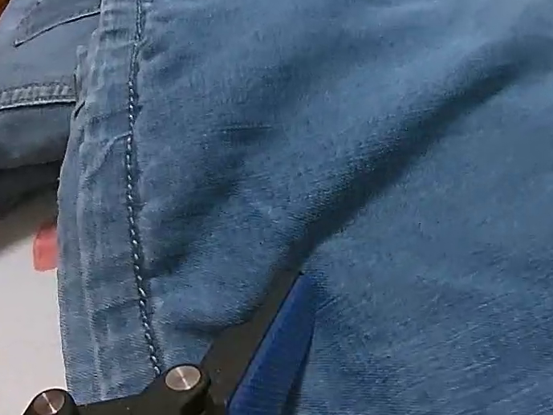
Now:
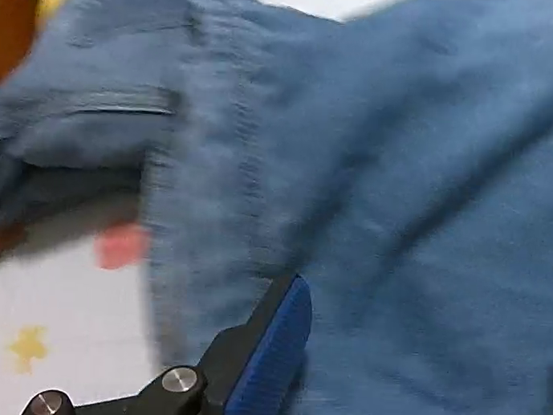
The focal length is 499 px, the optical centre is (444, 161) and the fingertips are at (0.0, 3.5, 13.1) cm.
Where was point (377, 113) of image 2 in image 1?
[278, 78]
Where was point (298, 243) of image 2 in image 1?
[176, 229]
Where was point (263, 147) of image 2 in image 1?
[146, 127]
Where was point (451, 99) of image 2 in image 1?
[373, 58]
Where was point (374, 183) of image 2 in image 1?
[271, 160]
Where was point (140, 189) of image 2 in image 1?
[58, 184]
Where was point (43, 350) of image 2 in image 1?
out of view
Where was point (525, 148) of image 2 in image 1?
[466, 110]
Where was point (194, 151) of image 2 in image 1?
[82, 139]
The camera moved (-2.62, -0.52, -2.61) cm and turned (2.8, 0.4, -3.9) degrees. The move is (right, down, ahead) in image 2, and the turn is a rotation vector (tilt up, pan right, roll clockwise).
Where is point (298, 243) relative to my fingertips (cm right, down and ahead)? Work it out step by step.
Match in image 1: (176, 229)
Lens distortion: too large to triangulate
Depth ≈ 13.7 cm
Right of the camera ≈ -4.2 cm
Down from the camera ≈ 2.4 cm
Offset = (right, down, depth) - fingertips = (-4.2, 2.4, 13.7) - (0.0, 3.5, 13.1) = (-4.2, -1.1, 0.6) cm
If I closed now, would that point be between the fingertips? maybe
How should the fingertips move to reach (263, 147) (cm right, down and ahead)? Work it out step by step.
Match in image 1: (146, 127)
Lens distortion: too large to triangulate
Depth ≈ 14.9 cm
Right of the camera ≈ -5.7 cm
Down from the camera ≈ -0.4 cm
Offset = (right, down, depth) - fingertips = (-5.7, -0.4, 14.9) - (0.0, 3.5, 13.1) = (-5.7, -3.9, 1.8) cm
If I closed now, would that point be between the fingertips? no
